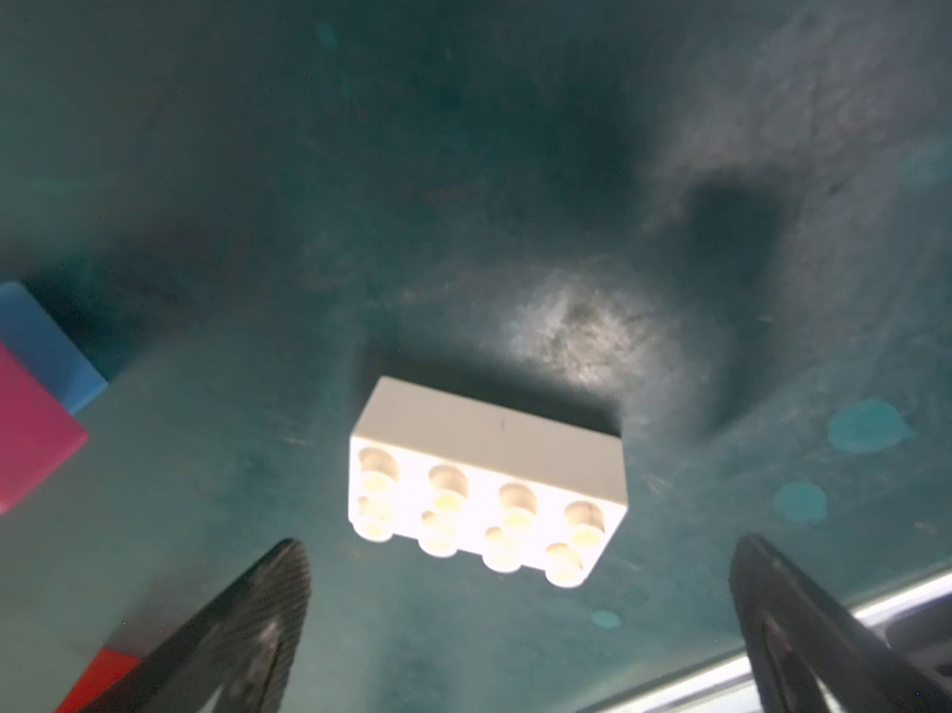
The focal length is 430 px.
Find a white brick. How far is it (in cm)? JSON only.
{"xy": [485, 481], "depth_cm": 10.0}
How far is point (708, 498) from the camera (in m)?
0.126
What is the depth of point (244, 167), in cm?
8.7
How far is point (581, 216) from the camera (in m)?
0.086
